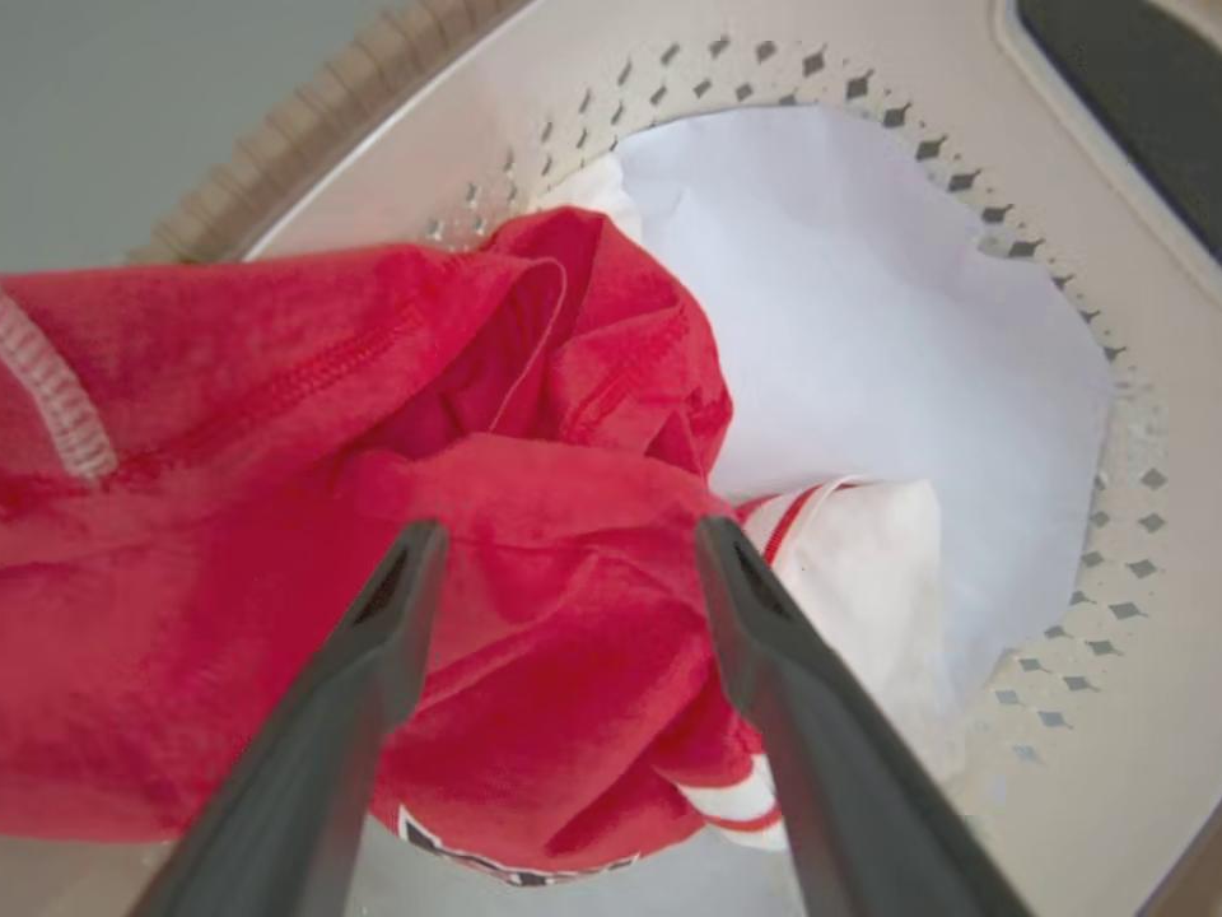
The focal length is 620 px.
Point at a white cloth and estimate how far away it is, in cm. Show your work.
Position in the image: (917, 371)
Endpoints: (618, 148), (1078, 554)
Size in pixels = sqrt((1078 - 618)**2 + (554 - 148)**2) = 614 px
Actual size ~ 18.8 cm
Depth = focal length * actual size / size in pixels = 620 * 18.8 / 614 = 19.0 cm
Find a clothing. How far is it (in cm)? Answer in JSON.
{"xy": [481, 383], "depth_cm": 13.7}
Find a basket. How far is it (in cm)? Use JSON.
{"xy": [1165, 721], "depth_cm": 14.5}
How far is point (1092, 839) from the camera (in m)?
0.141
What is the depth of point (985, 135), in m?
0.146
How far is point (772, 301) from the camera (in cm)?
20.3
